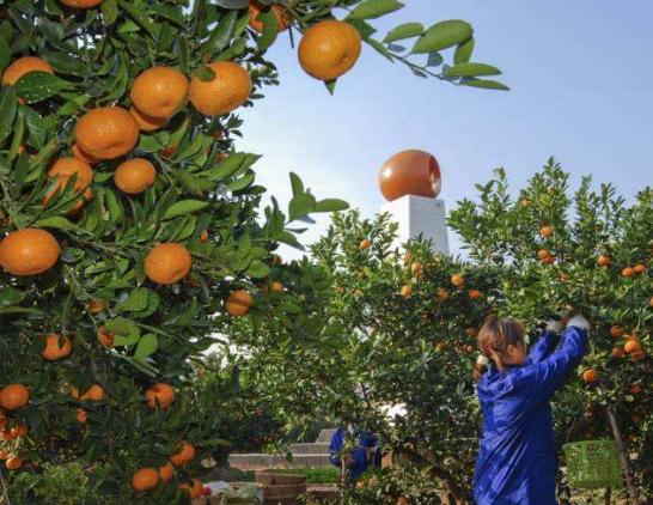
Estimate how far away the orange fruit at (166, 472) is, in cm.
311.7
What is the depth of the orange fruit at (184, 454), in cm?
322.7
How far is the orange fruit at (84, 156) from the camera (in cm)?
149.2
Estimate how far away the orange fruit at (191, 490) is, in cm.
337.8
